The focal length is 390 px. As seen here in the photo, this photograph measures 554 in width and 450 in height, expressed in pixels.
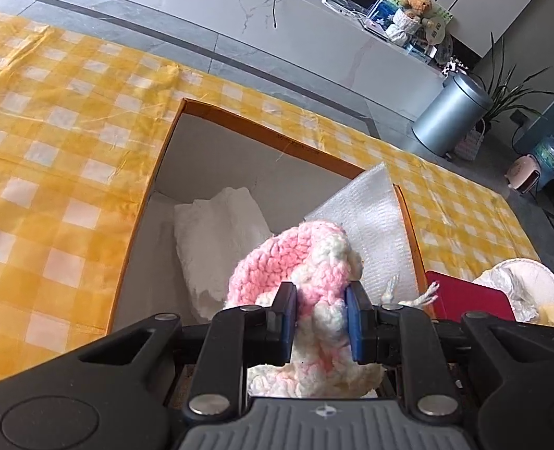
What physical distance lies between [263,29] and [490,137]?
1786 mm

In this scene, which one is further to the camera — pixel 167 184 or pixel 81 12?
pixel 81 12

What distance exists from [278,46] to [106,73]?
135.1cm

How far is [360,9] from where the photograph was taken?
175.1 centimetres

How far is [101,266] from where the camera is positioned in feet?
0.97

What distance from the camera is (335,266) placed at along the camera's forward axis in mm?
148

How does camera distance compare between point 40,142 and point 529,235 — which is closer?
point 40,142

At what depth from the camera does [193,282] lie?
0.844ft

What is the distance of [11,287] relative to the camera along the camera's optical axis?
0.24 metres

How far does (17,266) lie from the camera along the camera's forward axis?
25.5 centimetres

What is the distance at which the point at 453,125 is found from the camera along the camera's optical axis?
1.73 metres

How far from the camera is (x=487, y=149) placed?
2290 mm

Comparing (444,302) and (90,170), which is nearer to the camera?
(444,302)

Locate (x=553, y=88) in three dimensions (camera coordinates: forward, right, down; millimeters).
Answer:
(2058, 1878, -920)

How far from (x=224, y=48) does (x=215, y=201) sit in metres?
1.37

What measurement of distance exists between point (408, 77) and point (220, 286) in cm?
183.3

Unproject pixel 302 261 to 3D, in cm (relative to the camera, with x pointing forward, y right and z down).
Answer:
(16.2, 1.0, 1.5)
